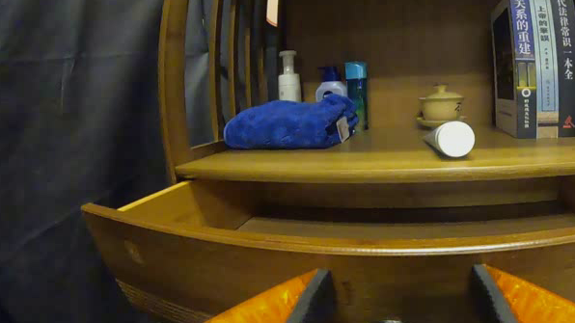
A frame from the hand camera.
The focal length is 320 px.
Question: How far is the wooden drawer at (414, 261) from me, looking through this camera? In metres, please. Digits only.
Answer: 0.139

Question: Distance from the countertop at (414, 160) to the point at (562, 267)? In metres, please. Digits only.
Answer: 0.205

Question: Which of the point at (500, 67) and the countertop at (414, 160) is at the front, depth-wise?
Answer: countertop at (414, 160)

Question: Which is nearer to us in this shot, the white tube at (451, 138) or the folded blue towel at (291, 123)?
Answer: white tube

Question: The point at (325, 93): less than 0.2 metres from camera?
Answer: no

